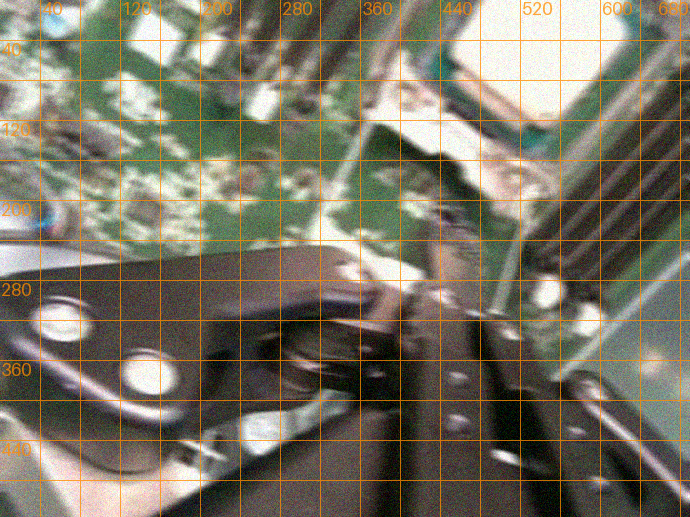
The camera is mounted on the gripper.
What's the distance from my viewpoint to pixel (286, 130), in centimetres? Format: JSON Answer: {"answer_cm": 18.6}
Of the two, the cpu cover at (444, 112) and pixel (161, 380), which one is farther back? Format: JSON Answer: {"answer": "cpu cover at (444, 112)"}
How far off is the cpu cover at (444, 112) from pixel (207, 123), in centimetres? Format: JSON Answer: {"answer_cm": 7.8}
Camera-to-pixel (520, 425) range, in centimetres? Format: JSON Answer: {"answer_cm": 9.6}
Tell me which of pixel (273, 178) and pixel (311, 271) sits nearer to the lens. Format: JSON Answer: {"answer": "pixel (311, 271)"}
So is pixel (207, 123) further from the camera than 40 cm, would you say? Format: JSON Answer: {"answer": false}
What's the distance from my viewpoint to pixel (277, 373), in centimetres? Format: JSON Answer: {"answer_cm": 11.4}
